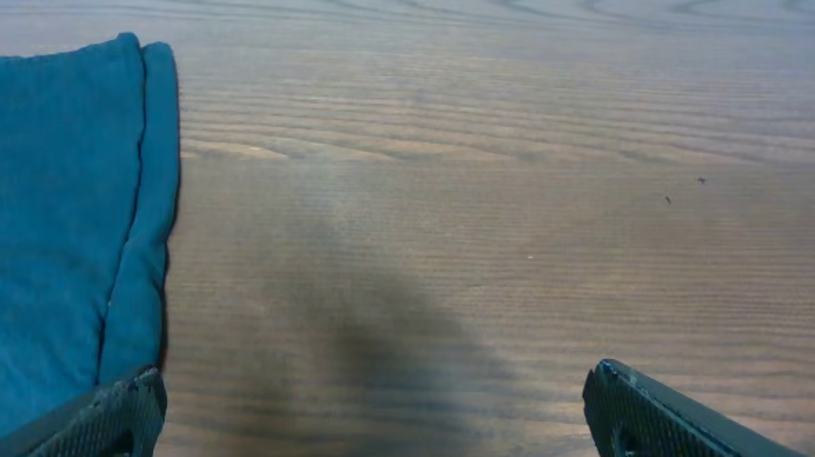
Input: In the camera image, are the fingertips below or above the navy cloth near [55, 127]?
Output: Below.
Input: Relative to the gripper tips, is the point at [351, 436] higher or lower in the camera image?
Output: Lower.
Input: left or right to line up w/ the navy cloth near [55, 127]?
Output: Left.
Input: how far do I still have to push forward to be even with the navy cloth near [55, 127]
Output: 229 mm.
